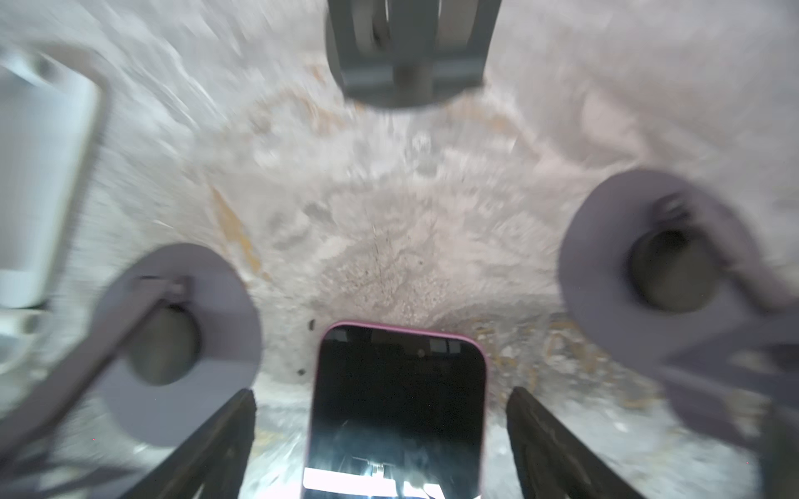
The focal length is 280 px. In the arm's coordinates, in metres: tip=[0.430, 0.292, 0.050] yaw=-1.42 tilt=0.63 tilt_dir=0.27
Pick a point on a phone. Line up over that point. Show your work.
Phone: pixel (395, 411)
Going straight down, the gripper lands at: (382, 379)
Offset right in the image: about 0.005 m
Offset up in the image: about -0.012 m
Image right, in the arm's axes = (cos(yaw), sin(yaw)) = (cos(-1.42), sin(-1.42)) = (0.150, -0.989)
Image up, in the arm's axes = (-sin(yaw), cos(yaw)) = (0.989, 0.150)
Move = offset right * image right + offset up * image up = 0.005 * (0.150, -0.989) + (-0.012) * (0.989, 0.150) = (-0.011, -0.007) m
Target = tip + move = (0.430, 0.292) + (-0.011, -0.007) = (0.419, 0.285) m
Length of the move = sqrt((-0.011)^2 + (-0.007)^2) = 0.013 m
Lined up to begin with (within 0.02 m)? 0.013 < 0.02, so yes
